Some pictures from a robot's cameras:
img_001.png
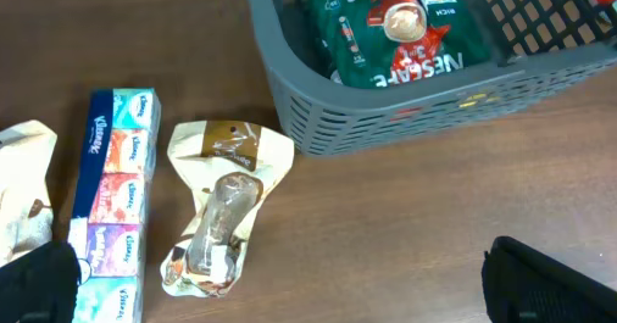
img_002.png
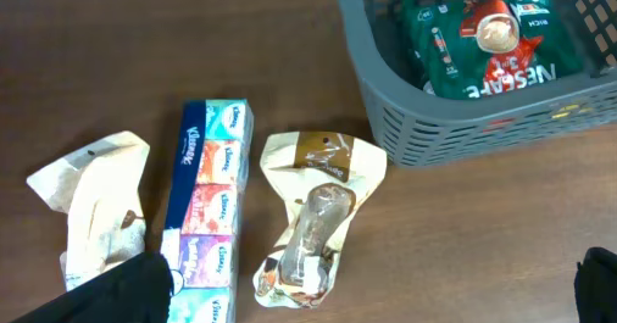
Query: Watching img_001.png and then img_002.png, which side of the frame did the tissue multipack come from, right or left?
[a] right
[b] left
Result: [b]
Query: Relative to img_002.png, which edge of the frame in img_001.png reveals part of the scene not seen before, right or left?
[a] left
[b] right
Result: [b]
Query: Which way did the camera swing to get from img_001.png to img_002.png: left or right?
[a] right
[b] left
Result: [b]
